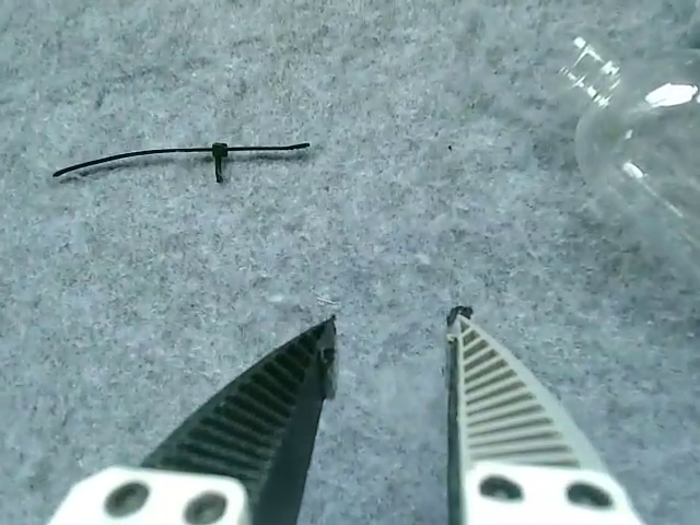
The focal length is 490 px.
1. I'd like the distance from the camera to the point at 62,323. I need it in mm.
It's roughly 200 mm from the lens.
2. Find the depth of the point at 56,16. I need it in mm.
Approximately 207 mm.
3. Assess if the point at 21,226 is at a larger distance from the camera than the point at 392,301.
yes
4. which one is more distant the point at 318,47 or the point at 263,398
My answer is the point at 318,47.
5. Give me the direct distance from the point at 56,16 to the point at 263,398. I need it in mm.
approx 197 mm
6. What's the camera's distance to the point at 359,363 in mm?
It's roughly 166 mm from the lens.
